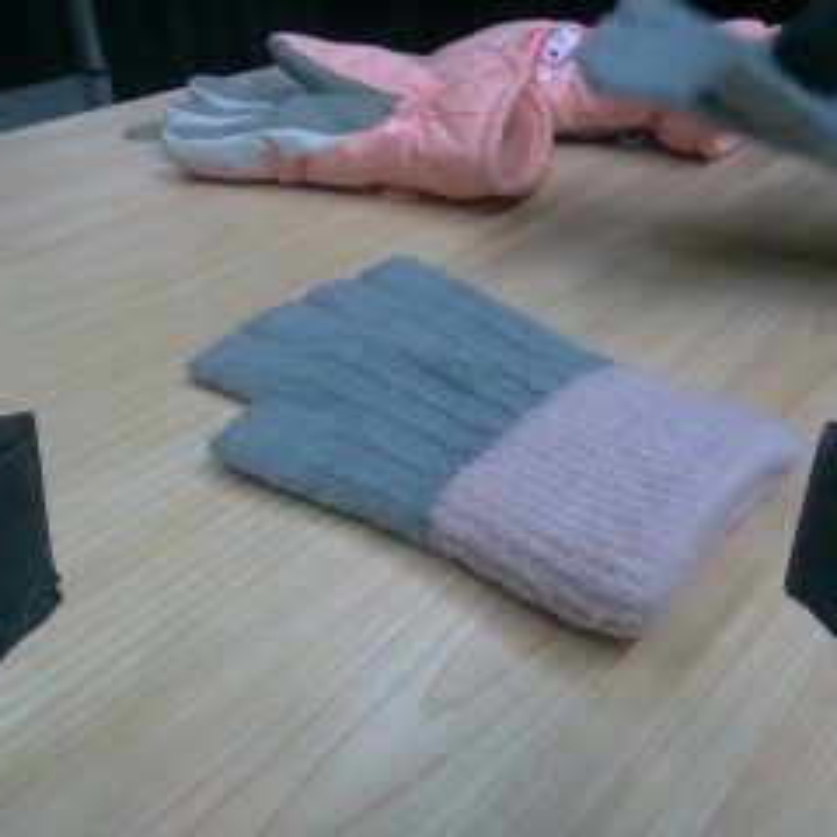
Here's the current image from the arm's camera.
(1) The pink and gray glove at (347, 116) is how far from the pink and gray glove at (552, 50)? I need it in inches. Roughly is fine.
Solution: roughly 5 in
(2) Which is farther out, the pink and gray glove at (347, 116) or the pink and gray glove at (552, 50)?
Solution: Farther: the pink and gray glove at (552, 50)
